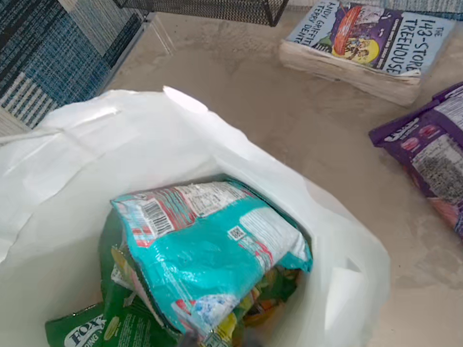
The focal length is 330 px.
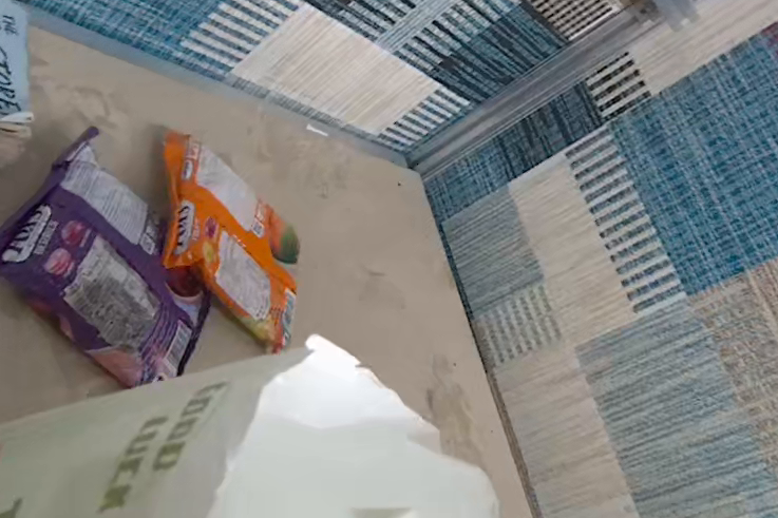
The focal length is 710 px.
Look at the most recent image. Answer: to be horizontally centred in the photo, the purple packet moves right.
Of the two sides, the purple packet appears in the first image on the right.
